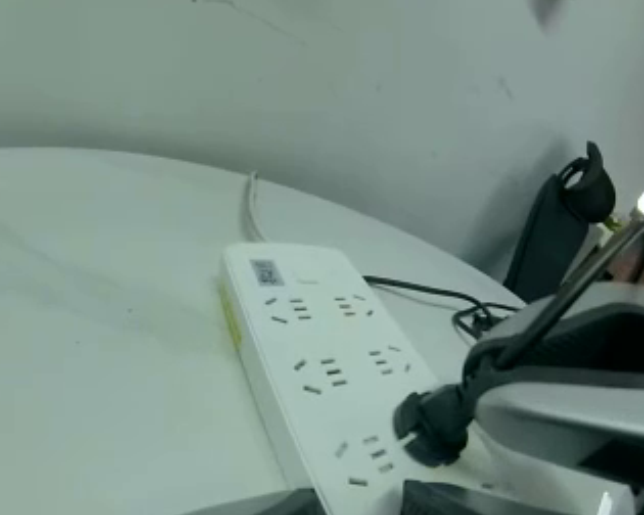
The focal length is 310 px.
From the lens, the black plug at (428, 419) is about 4.6 inches away.
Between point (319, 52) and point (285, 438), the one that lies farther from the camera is point (319, 52).
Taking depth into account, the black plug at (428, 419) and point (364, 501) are 1.8 inches apart.
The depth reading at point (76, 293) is 6.3 inches.
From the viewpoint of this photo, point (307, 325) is 6.2 inches away.
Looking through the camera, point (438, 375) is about 8.6 inches away.
